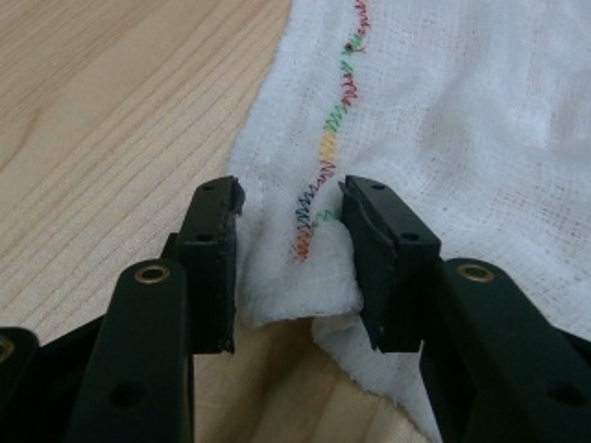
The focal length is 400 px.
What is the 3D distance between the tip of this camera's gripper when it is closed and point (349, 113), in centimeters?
3.6

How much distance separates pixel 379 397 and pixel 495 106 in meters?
0.088

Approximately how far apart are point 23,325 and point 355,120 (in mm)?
108

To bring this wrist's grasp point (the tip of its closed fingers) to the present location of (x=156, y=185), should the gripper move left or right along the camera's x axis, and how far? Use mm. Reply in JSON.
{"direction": "left", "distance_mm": 37}

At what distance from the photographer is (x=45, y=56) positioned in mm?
133

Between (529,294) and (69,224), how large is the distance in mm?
124

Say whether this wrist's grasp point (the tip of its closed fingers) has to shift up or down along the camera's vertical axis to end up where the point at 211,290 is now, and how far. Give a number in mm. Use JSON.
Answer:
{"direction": "down", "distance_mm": 17}

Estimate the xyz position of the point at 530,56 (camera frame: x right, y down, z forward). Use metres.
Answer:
(0.075, -0.053, 0.135)

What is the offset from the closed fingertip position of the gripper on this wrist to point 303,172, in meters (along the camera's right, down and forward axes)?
(0.006, -0.009, 0.000)

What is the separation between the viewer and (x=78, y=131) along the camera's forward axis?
122 millimetres

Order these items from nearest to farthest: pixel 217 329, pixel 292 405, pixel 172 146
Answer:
pixel 217 329
pixel 292 405
pixel 172 146

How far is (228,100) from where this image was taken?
12.9 cm

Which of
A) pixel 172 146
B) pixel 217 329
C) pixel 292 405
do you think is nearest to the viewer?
pixel 217 329

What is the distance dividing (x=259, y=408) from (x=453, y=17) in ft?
0.455

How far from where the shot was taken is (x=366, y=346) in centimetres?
9.3

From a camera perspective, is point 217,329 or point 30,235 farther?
point 30,235

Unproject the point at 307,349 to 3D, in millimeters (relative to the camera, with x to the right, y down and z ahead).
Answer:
(3, 31, 98)

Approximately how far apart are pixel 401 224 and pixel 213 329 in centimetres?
4.2

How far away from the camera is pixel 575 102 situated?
0.123m

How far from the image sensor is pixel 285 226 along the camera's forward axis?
10.1cm

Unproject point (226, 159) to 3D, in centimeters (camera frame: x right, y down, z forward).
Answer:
(-2.1, -1.8, 11.7)

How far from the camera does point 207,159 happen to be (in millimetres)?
121

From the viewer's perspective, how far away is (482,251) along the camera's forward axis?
0.105 meters

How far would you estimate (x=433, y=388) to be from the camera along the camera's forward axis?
0.075 meters

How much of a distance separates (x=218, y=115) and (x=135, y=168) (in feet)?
0.102

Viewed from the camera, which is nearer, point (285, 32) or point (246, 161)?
point (246, 161)

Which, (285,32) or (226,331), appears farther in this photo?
(285,32)
